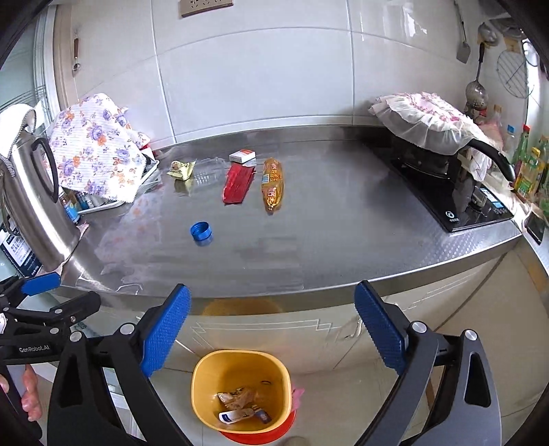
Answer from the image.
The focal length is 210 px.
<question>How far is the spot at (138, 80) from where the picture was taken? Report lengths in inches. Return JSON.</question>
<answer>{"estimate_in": 18}</answer>
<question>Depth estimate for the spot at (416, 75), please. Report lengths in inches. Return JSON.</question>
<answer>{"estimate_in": 18}</answer>
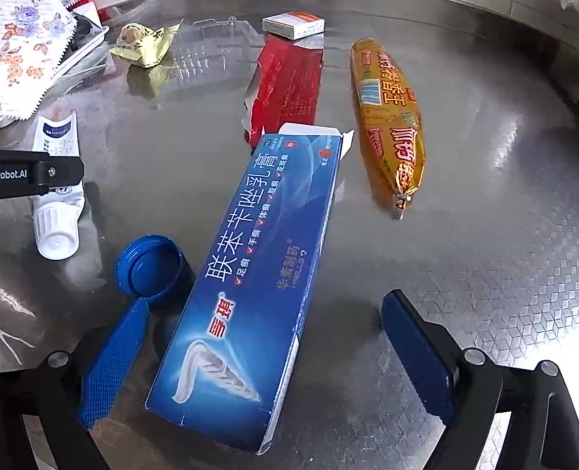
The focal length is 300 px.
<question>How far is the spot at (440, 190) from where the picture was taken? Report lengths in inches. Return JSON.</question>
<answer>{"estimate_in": 6}</answer>
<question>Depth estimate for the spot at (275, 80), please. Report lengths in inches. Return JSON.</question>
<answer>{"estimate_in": 8}</answer>
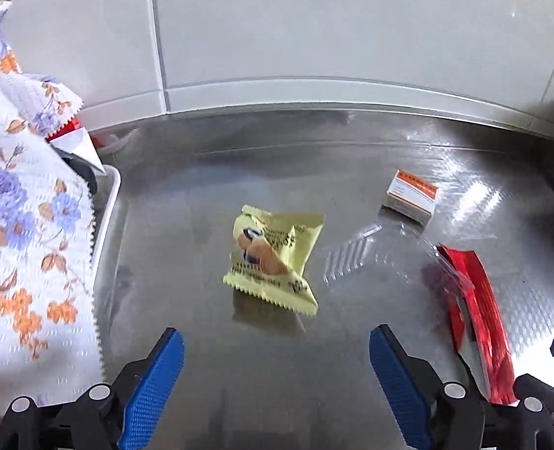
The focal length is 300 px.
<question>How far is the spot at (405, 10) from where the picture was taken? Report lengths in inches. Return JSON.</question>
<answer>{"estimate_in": 9}</answer>
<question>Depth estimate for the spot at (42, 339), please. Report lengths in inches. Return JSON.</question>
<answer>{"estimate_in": 5}</answer>
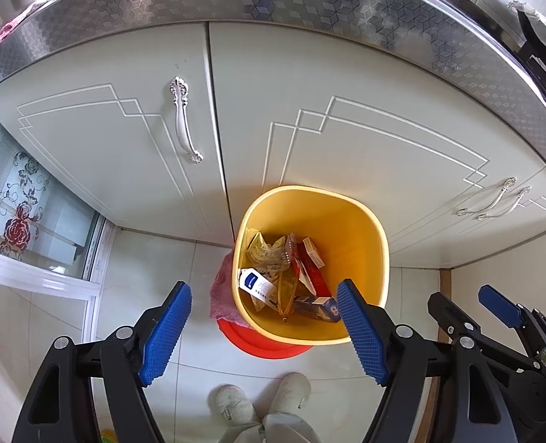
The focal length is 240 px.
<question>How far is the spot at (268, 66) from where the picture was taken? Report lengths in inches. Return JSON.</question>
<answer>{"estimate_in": 6}</answer>
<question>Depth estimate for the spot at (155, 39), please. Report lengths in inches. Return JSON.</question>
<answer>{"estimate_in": 5}</answer>
